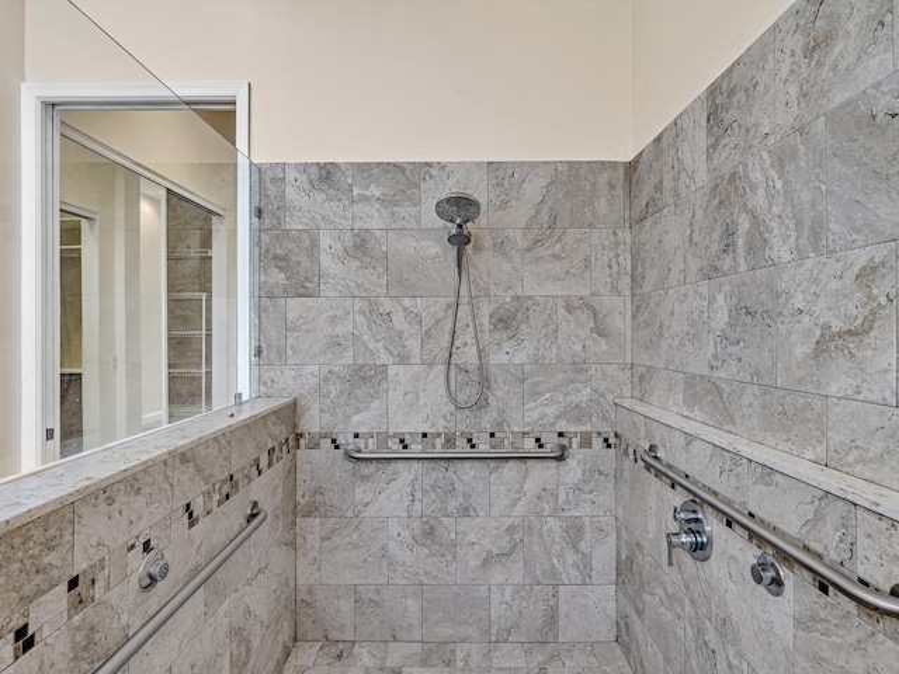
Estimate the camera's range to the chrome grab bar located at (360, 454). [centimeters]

214 centimeters

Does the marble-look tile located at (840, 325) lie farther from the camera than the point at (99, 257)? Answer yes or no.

no

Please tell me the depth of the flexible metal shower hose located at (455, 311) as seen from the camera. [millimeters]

2162 millimeters

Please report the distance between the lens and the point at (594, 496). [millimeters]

2168 millimeters

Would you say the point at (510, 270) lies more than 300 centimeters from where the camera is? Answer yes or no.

no

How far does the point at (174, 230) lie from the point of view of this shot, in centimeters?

181 centimeters

